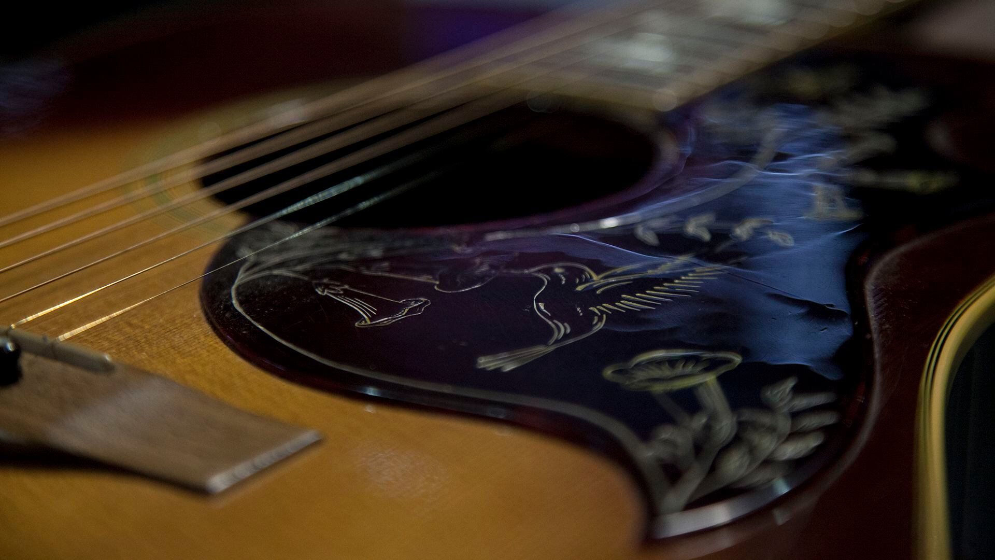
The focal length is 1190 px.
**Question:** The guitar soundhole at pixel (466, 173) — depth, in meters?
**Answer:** 0.266 m or so.

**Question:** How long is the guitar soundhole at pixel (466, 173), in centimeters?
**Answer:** I'd say 9.9 cm.

